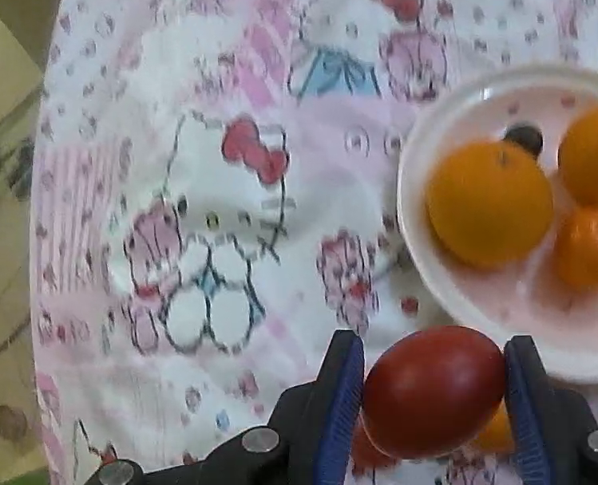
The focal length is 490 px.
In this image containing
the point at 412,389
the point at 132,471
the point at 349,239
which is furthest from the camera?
the point at 349,239

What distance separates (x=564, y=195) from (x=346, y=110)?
13.5cm

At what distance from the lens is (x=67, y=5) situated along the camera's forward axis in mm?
323

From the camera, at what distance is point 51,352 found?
30.3cm

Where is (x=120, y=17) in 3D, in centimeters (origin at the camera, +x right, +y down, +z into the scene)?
(-15.3, -17.2, 34.7)

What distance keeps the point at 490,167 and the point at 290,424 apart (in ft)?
0.537

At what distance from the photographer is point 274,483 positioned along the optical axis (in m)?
0.077

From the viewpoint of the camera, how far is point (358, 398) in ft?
0.371

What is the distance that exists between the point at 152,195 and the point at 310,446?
222 millimetres

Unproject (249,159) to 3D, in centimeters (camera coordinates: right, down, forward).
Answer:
(-2.8, -4.6, 27.2)

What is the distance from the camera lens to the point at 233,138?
0.276m

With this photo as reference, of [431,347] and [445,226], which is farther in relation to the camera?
[445,226]

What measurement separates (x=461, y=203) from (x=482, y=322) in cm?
5.6

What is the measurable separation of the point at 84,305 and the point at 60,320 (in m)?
0.030

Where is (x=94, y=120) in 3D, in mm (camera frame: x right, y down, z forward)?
(-156, -86, 336)

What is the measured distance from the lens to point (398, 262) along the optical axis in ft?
0.794

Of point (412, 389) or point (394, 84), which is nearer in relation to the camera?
point (412, 389)

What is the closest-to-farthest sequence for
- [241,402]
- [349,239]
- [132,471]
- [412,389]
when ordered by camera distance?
[132,471] < [412,389] < [241,402] < [349,239]

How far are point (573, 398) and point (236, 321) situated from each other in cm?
18.2

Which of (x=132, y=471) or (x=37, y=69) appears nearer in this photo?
(x=132, y=471)

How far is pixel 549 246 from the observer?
239 mm

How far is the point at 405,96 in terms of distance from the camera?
0.931 feet

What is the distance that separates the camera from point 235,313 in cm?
24.6
